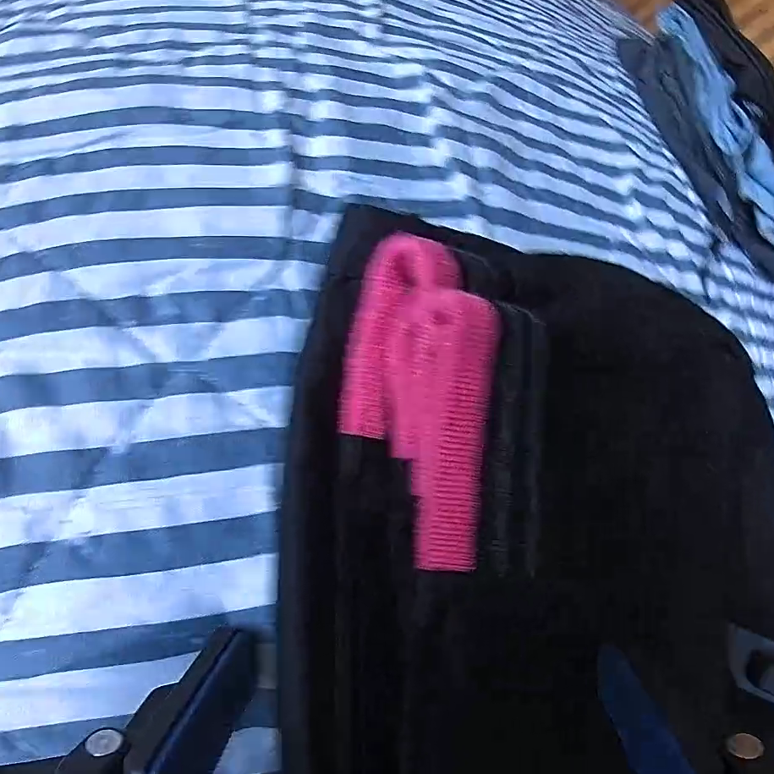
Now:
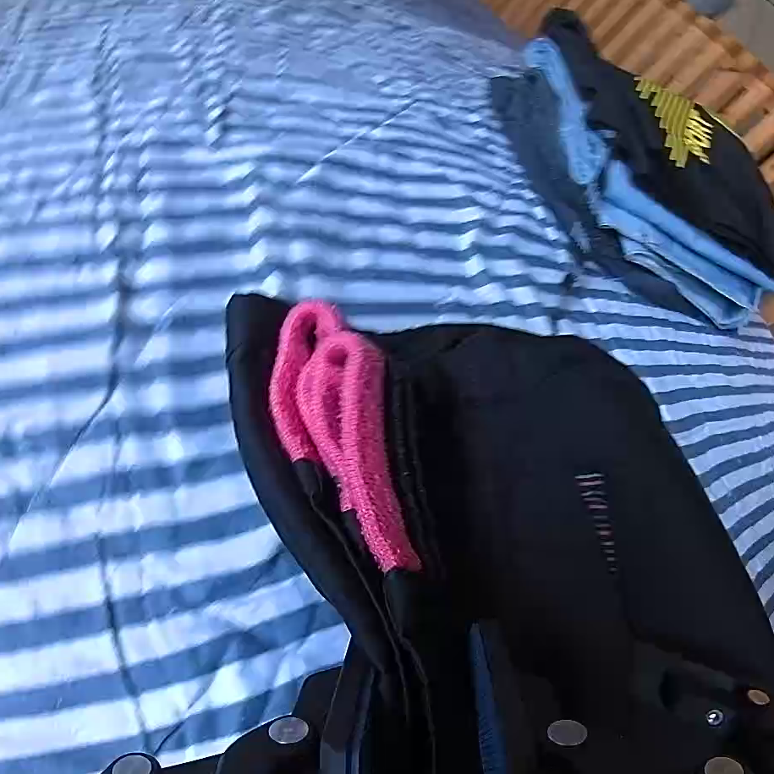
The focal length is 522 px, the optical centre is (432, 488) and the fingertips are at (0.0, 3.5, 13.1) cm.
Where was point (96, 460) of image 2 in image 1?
[264, 336]
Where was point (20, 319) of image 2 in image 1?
[163, 170]
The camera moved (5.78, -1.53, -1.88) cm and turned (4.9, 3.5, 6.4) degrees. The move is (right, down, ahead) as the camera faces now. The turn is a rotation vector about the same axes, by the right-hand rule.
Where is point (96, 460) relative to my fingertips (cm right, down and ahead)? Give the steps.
Same point in image 1: (264, 336)
Lens distortion: too large to triangulate
Depth by eye ≈ 15.2 cm
Right of the camera ≈ -11.5 cm
Down from the camera ≈ -0.9 cm
Offset = (right, down, depth) - fingertips = (-11.5, -0.9, 15.2) - (0.0, 3.5, 13.1) = (-11.5, -4.4, 2.1) cm
Would closing now pinch that exact spot? no
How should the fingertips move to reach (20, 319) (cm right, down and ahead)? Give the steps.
Same point in image 1: (163, 170)
Lens distortion: too large to triangulate
Depth by eye ≈ 15.3 cm
Right of the camera ≈ -16.6 cm
Down from the camera ≈ -6.8 cm
Offset = (right, down, depth) - fingertips = (-16.6, -6.8, 15.3) - (0.0, 3.5, 13.1) = (-16.6, -10.3, 2.2) cm
Would closing now pinch that exact spot? no
